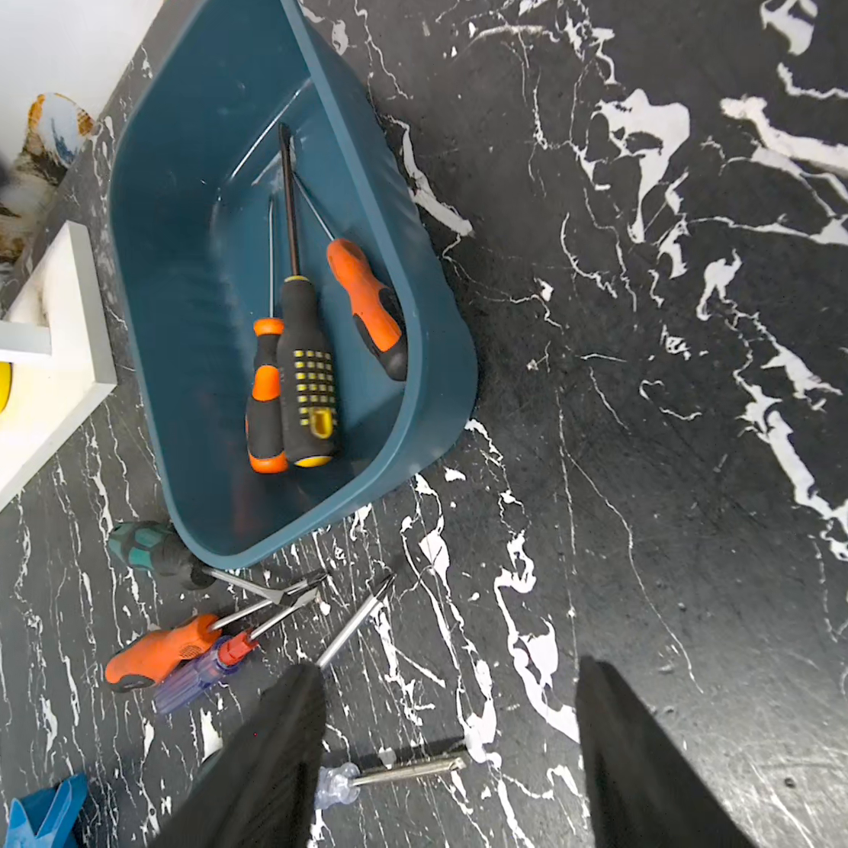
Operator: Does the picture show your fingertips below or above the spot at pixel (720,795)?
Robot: above
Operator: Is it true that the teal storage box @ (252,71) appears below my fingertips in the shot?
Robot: no
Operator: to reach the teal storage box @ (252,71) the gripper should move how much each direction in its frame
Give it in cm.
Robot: 11.5 to the left, then 11.2 up, then 27.2 forward
